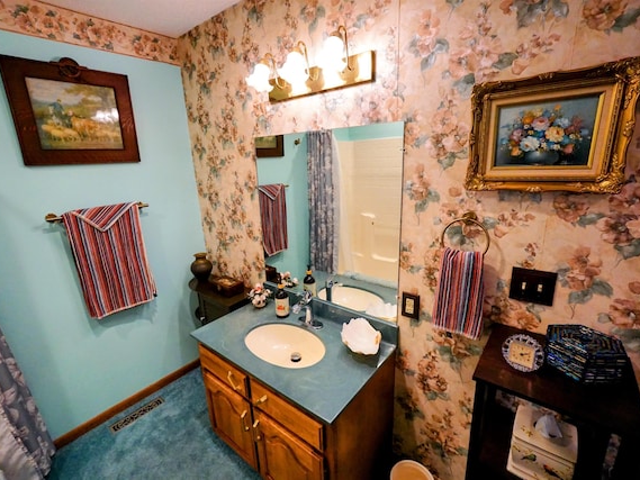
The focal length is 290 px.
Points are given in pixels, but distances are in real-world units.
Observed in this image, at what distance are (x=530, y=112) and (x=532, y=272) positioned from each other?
528mm

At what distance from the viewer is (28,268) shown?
157 centimetres

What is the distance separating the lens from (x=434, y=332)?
51.2 inches

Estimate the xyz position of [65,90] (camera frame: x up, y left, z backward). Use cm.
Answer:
(83, 141, -158)

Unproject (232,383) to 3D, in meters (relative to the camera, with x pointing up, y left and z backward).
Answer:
(-0.69, 0.42, -1.40)

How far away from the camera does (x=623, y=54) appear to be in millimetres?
819

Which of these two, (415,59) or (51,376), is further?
(51,376)

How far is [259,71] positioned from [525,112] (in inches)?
45.0

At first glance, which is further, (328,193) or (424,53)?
(328,193)

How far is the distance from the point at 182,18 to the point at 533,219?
2073 mm

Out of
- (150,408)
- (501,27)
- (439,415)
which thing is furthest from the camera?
(150,408)

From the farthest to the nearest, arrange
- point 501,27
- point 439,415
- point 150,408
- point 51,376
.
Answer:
point 150,408 > point 51,376 > point 439,415 > point 501,27

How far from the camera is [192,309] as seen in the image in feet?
7.82

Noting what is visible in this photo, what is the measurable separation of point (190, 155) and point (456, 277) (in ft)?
6.56

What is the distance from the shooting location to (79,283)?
68.7 inches

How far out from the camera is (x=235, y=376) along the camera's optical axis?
1378 millimetres

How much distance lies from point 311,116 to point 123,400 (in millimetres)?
2290

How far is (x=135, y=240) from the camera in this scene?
1.88 meters

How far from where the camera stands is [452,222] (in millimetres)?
1146

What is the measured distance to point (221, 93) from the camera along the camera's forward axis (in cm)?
182

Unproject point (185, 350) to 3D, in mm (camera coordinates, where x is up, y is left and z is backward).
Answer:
(-906, 1114, -2378)

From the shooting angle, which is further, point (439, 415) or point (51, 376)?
point (51, 376)

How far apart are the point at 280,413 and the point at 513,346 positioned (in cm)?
91
